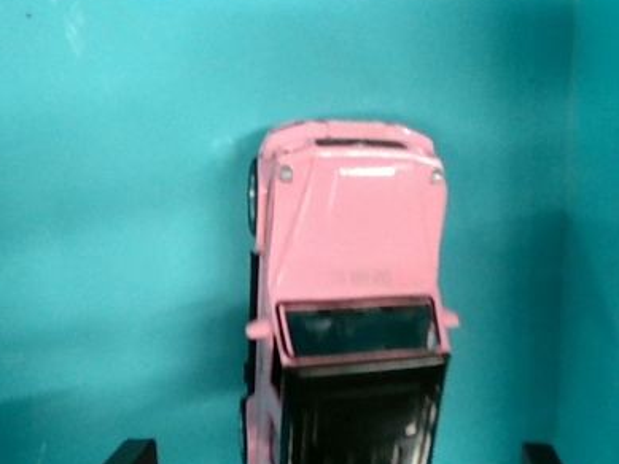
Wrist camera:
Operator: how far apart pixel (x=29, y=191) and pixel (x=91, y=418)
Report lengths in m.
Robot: ~0.074 m
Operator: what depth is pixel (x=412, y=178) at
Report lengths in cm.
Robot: ~15.6 cm
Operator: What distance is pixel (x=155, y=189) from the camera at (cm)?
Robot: ~17.3 cm
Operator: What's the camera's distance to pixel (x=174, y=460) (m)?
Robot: ~0.210 m
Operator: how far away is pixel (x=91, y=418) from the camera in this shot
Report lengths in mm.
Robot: ~197 mm
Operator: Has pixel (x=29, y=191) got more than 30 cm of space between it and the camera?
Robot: no
